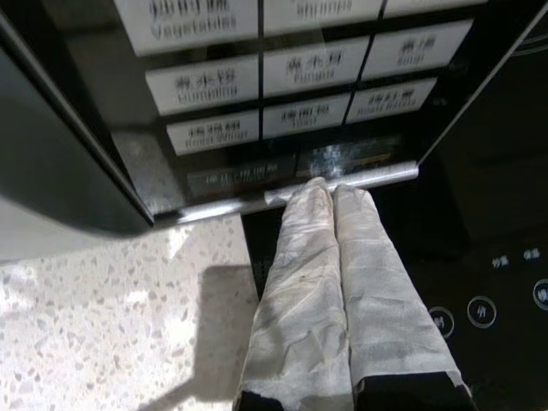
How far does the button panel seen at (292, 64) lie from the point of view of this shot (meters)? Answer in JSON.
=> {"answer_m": 0.095}
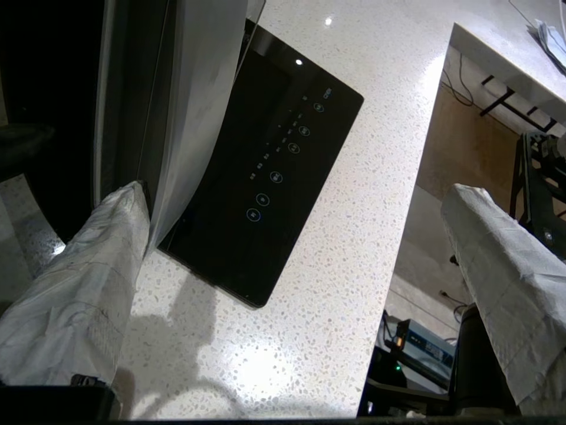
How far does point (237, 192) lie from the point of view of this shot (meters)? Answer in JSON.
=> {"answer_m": 0.331}
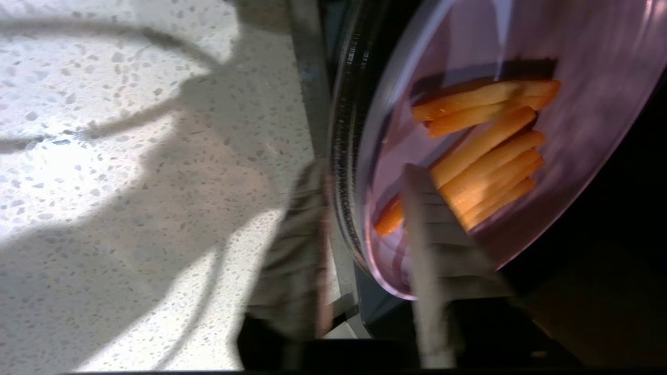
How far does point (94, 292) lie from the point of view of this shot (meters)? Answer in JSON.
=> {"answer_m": 0.192}
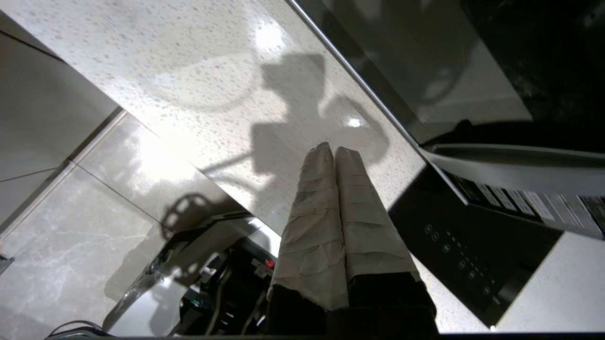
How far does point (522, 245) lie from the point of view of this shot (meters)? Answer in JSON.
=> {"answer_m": 0.526}
